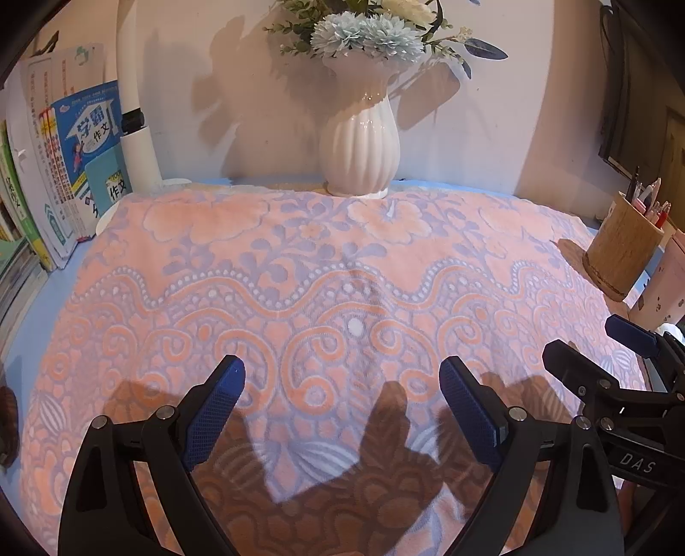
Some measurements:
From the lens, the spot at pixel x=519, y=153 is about 33.5 centimetres away.
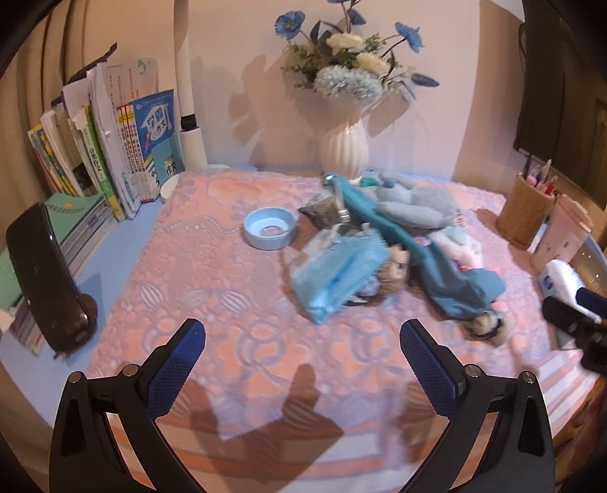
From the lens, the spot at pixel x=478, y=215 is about 35.8 centimetres away.
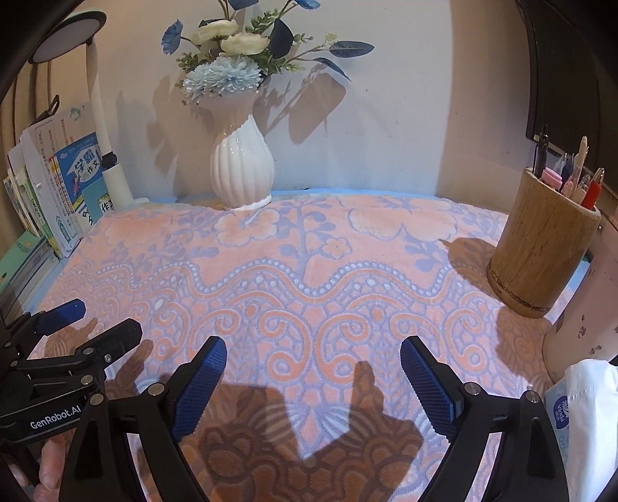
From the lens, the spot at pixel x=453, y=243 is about 23.7 centimetres away.
